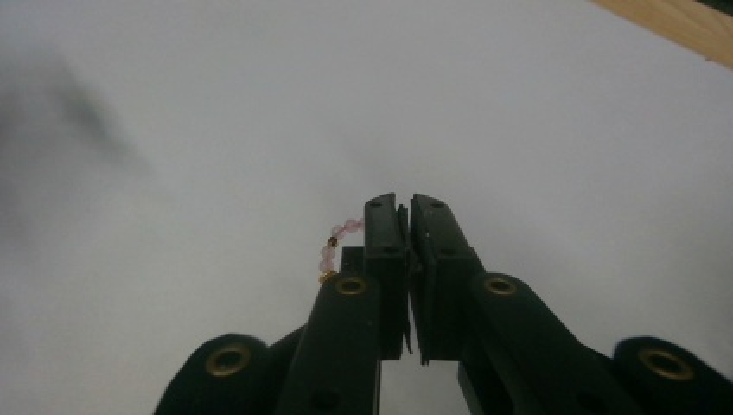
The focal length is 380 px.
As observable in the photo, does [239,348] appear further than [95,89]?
No

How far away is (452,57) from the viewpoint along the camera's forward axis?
25.2 centimetres

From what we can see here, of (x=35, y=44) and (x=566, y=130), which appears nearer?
(x=566, y=130)

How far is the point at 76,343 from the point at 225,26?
0.732ft

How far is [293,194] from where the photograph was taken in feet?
0.66

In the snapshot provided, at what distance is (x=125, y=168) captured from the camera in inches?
8.32

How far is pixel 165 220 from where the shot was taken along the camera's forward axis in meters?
0.19

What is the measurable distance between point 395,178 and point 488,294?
0.457 ft

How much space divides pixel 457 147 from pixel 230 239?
132 mm

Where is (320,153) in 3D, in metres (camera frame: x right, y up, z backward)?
(-0.026, 0.031, -0.214)

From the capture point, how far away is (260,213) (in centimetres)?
19.5

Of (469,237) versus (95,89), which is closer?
(469,237)

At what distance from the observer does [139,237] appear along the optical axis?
189 mm

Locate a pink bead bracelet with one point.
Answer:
(332, 246)

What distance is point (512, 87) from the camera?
0.24 m

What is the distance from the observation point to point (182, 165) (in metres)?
0.21

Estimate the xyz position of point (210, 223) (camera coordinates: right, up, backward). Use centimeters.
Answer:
(-8.0, -0.9, -19.3)

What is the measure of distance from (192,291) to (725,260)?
251 mm
